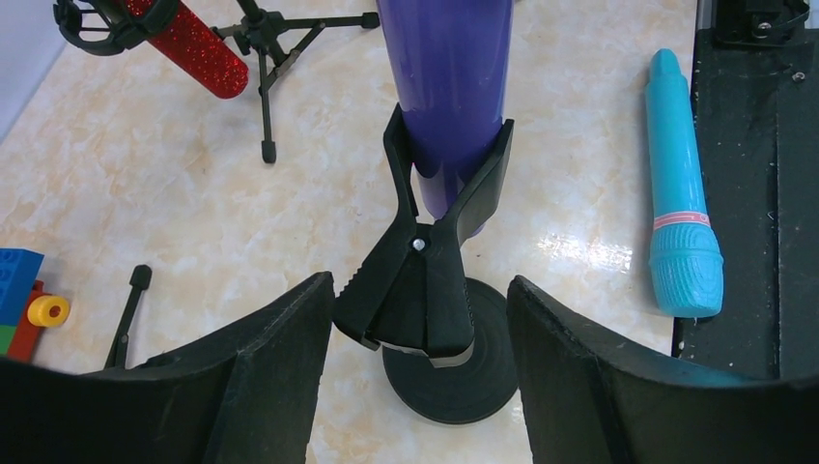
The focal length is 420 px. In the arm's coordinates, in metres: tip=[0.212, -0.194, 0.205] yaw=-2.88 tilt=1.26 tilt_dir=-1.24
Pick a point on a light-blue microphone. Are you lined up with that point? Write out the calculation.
Light-blue microphone: at (687, 258)
Spot straight below the gripper: (416, 286)
Offset right in the image ≈ 0.160 m
Offset up in the image ≈ 0.053 m
Image right, in the arm's axes = (cos(yaw), sin(yaw)) = (cos(-2.88), sin(-2.88)) = (-0.966, -0.259)
Image up, in the arm's axes = (-sin(yaw), cos(yaw)) = (0.259, -0.966)
Move = offset right · image right + offset up · image up = 0.160 · (-0.966, -0.259) + 0.053 · (0.259, -0.966) = (-0.141, -0.093) m
Target = tip + move = (0.212, -0.194) + (-0.141, -0.093) = (0.071, -0.287) m
Distance to move = √((-0.141)² + (-0.093)²) = 0.169 m
Lined up (within 0.02 m)? 0.169 ≥ 0.02, so no
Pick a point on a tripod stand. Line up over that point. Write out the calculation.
Tripod stand: at (260, 29)
Spot straight below the gripper: (416, 286)
Offset right in the image ≈ -0.168 m
Offset up in the image ≈ 0.276 m
Image right, in the arm's axes = (cos(yaw), sin(yaw)) = (cos(-2.88), sin(-2.88)) = (-0.966, -0.259)
Image up, in the arm's axes = (-sin(yaw), cos(yaw)) = (0.259, -0.966)
Move = offset right · image right + offset up · image up = -0.168 · (-0.966, -0.259) + 0.276 · (0.259, -0.966) = (0.234, -0.223) m
Target = tip + move = (0.212, -0.194) + (0.234, -0.223) = (0.446, -0.417) m
Distance to move = √(0.234² + (-0.223)²) = 0.323 m
Lined up to begin with (within 0.02 m)? 0.323 ≥ 0.02, so no
